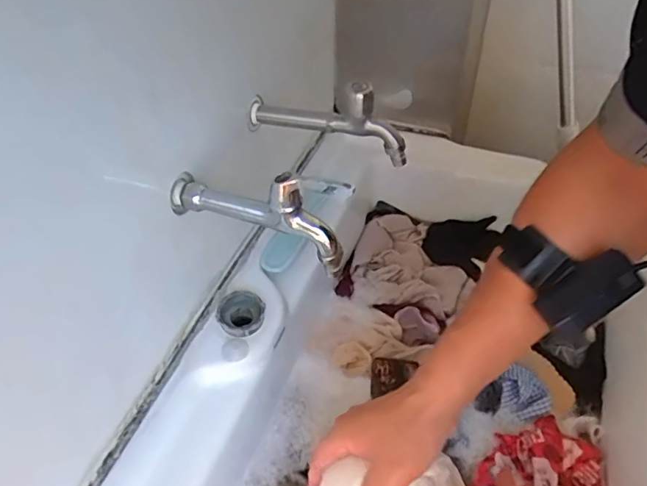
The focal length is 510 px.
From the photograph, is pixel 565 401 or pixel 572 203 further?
pixel 565 401

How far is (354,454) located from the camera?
0.416 meters

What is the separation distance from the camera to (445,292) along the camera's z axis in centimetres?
71.8

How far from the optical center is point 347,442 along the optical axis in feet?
1.376

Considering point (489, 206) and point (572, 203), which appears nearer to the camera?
point (572, 203)

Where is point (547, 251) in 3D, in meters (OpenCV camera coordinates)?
(0.169, 0.007, 0.398)

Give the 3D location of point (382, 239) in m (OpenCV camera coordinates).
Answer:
(0.092, -0.005, 0.811)

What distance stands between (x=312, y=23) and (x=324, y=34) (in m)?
0.041

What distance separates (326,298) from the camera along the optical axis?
2.434ft

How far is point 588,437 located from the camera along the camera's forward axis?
58.8 cm

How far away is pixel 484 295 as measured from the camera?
416 mm

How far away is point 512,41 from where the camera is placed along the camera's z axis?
95.7 cm

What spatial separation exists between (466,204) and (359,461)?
491mm

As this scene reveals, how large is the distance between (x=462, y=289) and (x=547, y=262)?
33.3 cm

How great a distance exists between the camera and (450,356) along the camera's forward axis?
0.403 m

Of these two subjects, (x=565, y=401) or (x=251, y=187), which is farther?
(x=251, y=187)

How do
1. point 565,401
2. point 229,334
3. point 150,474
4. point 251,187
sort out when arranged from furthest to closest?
point 251,187
point 565,401
point 229,334
point 150,474

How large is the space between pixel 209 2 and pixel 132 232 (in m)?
0.341

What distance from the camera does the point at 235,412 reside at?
524 mm

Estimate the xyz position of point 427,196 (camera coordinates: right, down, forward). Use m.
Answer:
(0.159, -0.070, 0.800)

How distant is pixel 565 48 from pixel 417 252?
1.264ft

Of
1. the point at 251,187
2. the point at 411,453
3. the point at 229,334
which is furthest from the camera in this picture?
the point at 251,187

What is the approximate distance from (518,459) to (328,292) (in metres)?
0.318
